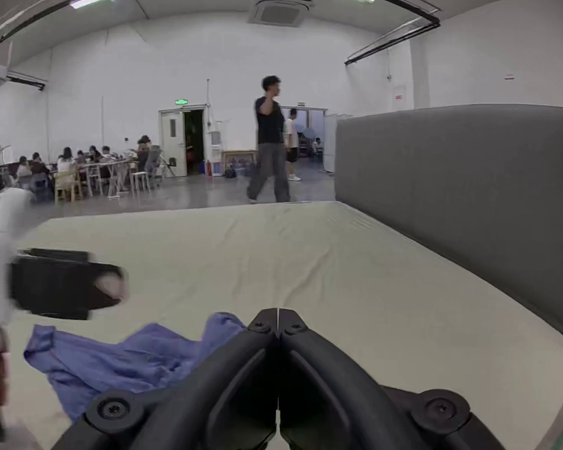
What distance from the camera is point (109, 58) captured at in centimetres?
491.3

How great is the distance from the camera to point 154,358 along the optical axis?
33.3 centimetres

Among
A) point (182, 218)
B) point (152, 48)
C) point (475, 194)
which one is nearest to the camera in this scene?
point (475, 194)

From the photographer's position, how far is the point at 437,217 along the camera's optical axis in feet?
2.29

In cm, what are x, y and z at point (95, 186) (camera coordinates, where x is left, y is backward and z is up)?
(452.3, -456.3, 89.5)

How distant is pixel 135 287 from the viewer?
1.772ft

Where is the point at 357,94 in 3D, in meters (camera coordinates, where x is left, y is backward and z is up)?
(-2.745, -7.329, 4.627)

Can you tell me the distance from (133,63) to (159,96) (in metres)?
1.53

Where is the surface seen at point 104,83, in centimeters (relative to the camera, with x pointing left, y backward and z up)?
(558.8, -517.5, 439.0)

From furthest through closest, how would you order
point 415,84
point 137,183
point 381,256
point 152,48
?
point 415,84, point 152,48, point 137,183, point 381,256

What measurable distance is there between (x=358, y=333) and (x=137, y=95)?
808.7cm

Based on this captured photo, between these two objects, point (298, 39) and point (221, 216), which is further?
point (298, 39)

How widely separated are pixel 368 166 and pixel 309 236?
0.49 meters

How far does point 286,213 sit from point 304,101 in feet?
23.30

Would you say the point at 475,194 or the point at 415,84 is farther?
the point at 415,84

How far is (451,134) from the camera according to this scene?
584mm

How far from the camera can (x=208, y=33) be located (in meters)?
5.54

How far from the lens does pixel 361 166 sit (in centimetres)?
114.3

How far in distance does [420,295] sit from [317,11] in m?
8.68

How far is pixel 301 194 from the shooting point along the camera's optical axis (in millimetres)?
4411

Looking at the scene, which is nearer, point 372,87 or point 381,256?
point 381,256

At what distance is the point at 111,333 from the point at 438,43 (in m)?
9.60

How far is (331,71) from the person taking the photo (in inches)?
270.02
